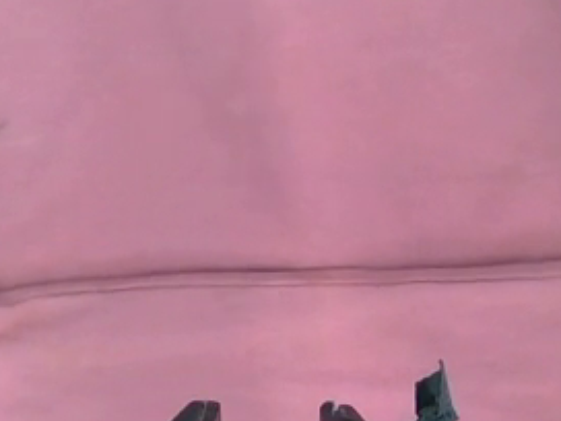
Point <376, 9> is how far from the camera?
29.5 cm.

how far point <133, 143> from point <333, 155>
7.7 cm.

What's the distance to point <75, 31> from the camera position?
31.7 cm.

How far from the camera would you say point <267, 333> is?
30.6 cm.

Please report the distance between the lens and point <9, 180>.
32.5 cm.

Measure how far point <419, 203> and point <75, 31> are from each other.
14.5 cm.

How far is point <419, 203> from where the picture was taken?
29.4 cm.

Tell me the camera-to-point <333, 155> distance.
29.9 cm.

